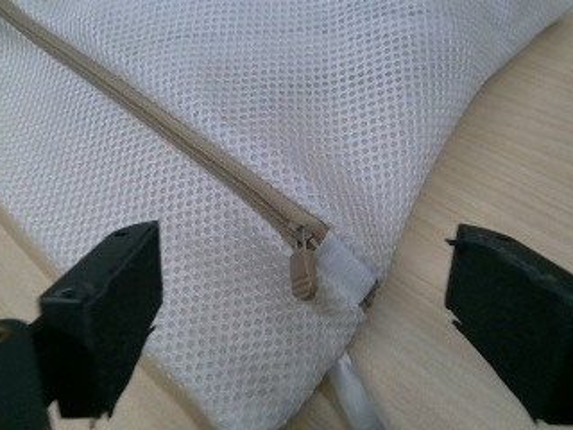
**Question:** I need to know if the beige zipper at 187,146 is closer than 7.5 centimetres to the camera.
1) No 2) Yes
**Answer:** 1

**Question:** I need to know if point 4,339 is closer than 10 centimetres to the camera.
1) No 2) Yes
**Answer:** 2

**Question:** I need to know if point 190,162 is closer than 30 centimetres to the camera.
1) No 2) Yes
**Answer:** 2

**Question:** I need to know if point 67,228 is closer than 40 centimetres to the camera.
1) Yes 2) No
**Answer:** 1

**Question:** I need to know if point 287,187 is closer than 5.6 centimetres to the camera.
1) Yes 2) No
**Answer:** 2

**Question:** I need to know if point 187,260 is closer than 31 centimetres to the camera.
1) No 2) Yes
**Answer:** 2

